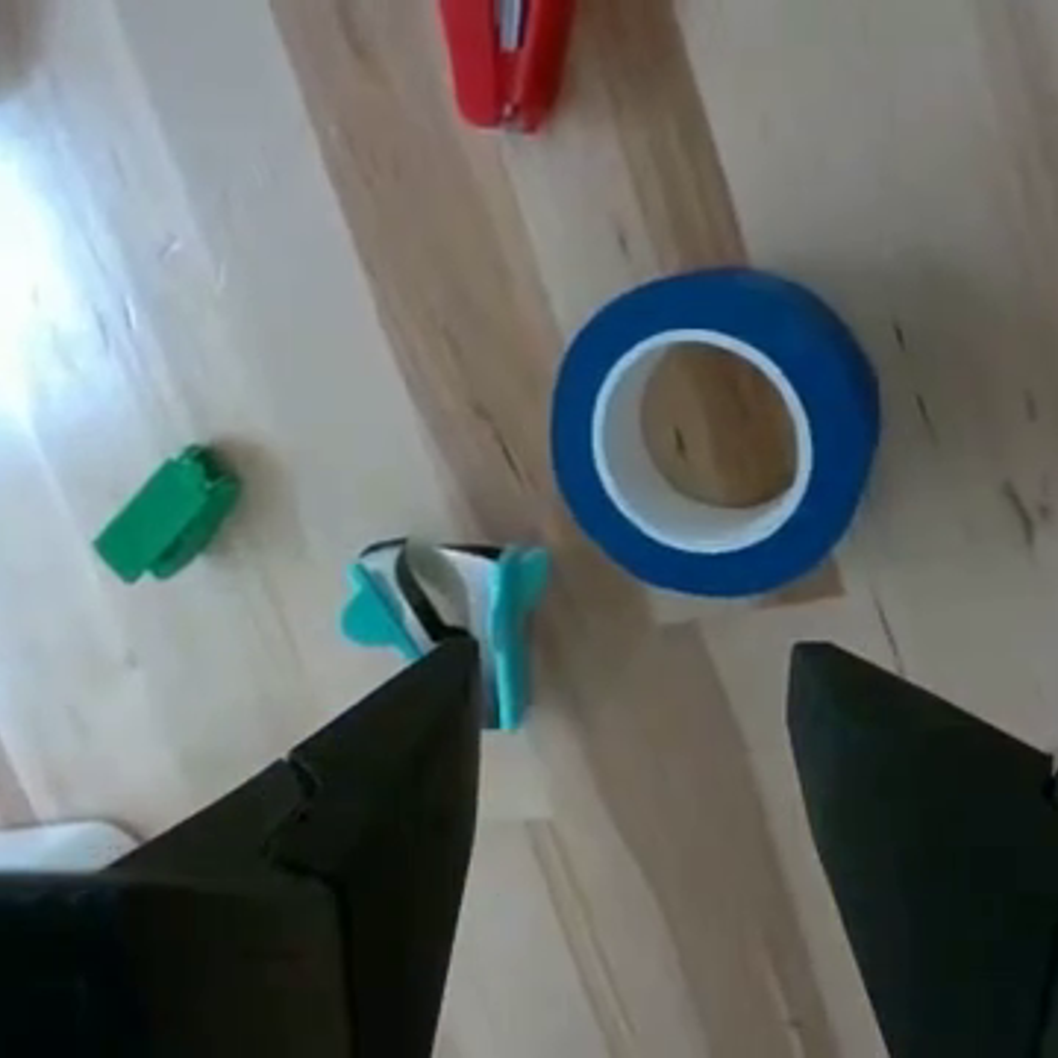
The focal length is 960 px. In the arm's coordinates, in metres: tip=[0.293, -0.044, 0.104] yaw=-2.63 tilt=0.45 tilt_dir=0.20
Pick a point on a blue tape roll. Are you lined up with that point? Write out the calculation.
Blue tape roll: at (727, 553)
Spot straight below the gripper: (786, 556)
Error right in the picture: about -0.012 m
Error up in the picture: about 0.000 m
Picture right, in the arm's axes = (cos(yaw), sin(yaw)) = (cos(-2.63), sin(-2.63)) = (-0.872, -0.490)
Picture up, in the arm's axes = (-sin(yaw), cos(yaw)) = (0.490, -0.872)
Move = error right * picture right + error up * picture up = -0.012 * (-0.872, -0.490) + 0.000 * (0.490, -0.872) = (0.010, 0.006) m
Target = tip + move = (0.293, -0.044) + (0.010, 0.006) = (0.303, -0.038) m
Length of the move = sqrt(0.010^2 + 0.006^2) = 0.012 m
Lined up (within 0.02 m)? 0.012 < 0.02, so yes
